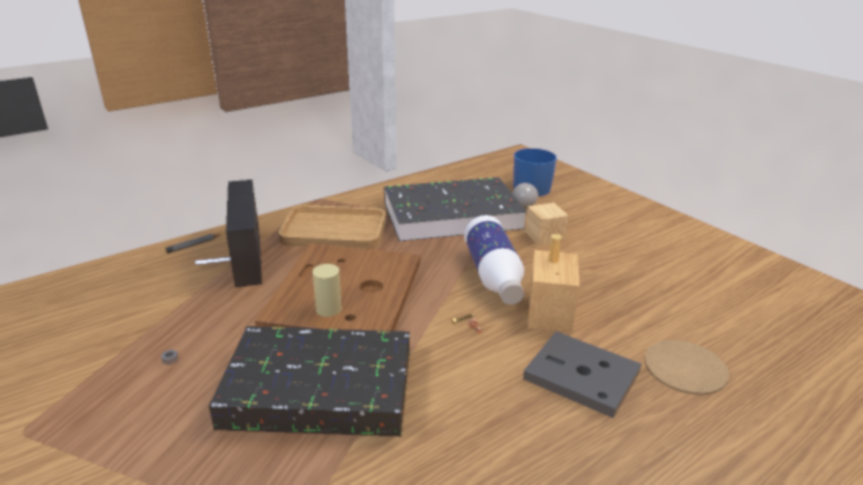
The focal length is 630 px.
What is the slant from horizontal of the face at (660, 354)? 0 degrees.
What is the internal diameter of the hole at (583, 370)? 1.7 cm.
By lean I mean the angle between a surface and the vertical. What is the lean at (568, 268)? 90 degrees.
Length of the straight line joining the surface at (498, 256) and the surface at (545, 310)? 10.0 cm.
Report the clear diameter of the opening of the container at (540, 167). 7.2 cm.
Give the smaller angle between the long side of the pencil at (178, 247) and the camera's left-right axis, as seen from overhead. 39 degrees.
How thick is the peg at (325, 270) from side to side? 3.1 cm.
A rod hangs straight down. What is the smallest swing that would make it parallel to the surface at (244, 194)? 90 degrees.
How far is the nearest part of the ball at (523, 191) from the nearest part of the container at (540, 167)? 2.3 cm.
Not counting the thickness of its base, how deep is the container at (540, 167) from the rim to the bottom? 6.1 cm.
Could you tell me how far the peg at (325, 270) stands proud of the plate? 5.7 cm.
